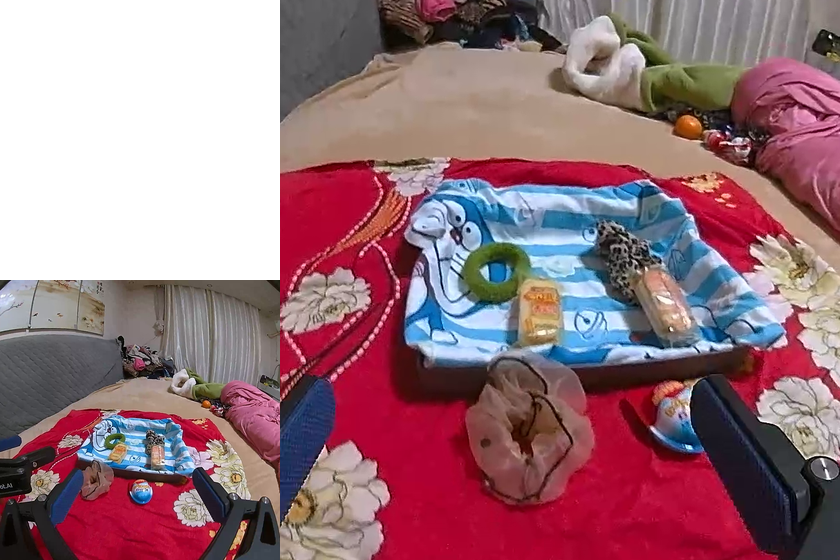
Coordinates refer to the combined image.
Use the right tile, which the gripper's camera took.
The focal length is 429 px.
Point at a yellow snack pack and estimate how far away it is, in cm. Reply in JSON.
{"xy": [541, 312], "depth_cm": 37.9}
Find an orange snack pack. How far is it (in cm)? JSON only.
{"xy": [667, 307], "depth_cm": 37.9}
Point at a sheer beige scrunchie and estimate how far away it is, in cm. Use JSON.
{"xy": [529, 431], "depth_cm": 28.6}
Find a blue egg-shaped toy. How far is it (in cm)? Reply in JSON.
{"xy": [674, 415], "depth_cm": 28.5}
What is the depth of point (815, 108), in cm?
72.3
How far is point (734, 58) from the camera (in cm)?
244.9
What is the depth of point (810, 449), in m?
0.28
